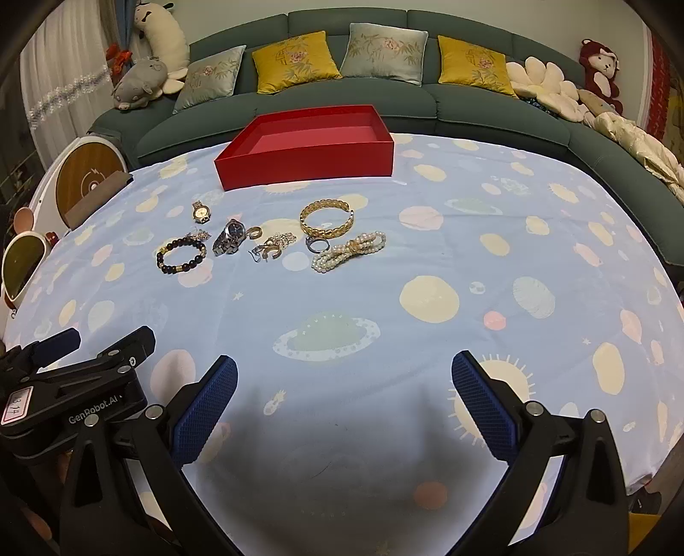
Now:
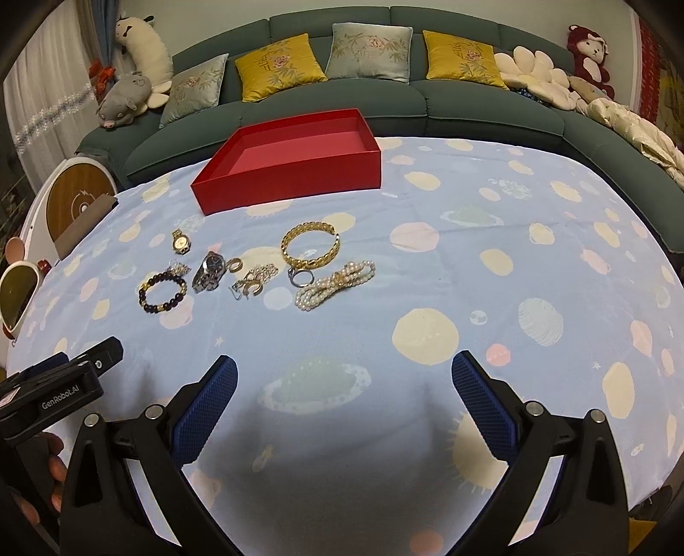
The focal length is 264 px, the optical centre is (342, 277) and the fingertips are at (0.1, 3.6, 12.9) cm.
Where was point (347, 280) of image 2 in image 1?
[361, 247]
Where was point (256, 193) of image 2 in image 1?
[276, 172]
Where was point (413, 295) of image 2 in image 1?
[419, 264]
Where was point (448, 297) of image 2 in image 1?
[450, 268]
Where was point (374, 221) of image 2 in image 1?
[385, 203]
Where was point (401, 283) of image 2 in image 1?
[408, 254]
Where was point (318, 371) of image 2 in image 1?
[331, 324]
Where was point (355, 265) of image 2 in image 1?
[368, 235]
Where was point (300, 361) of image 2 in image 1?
[315, 314]
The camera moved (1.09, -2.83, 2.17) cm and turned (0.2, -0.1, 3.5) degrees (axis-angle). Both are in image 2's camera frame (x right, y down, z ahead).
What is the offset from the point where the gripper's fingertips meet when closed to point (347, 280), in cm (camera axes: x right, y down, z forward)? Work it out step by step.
In image 1: (361, 247)
Lens distortion: small
Corrected for the turn = (361, 247) rotated by (-0.2, 0.1, -3.5) degrees = (360, 247)
Disparity in y = 247 − 280 = -33 px
Pixels from centre = 247 − 277 = -30 px
Depth = (focal length × move down − pixels from centre × move ahead) ÷ disparity = (264 × (-2.83) − (-30) × 2.17) ÷ (-33) = (-747.12 − (-65.1)) ÷ (-33) = -682.02 ÷ (-33) = 20.7 cm
Right of the camera = (x − centre x) × depth ÷ focal length = (347 − 342) × 20.7 ÷ 264 = 0.4 cm
Down from the camera = (y − centre y) × depth ÷ focal length = (280 − 277) × 20.7 ÷ 264 = 0.2 cm
Offset = (right, down, depth) − fingertips = (0.4, 0.2, 20.7) − (0.1, 3.6, 12.9) = (0.3, -3.4, 7.8) cm
Is that point where the fingertips would close? no
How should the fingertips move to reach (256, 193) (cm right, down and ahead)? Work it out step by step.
In image 1: (276, 172)
Lens distortion: too large to triangulate
Estimated depth ≈ 30.1 cm
Right of the camera ≈ -10.6 cm
Down from the camera ≈ -10.4 cm
Offset = (right, down, depth) − fingertips = (-10.6, -10.4, 30.1) − (0.1, 3.6, 12.9) = (-10.7, -14.0, 17.2) cm
Is that point where the fingertips would close? no
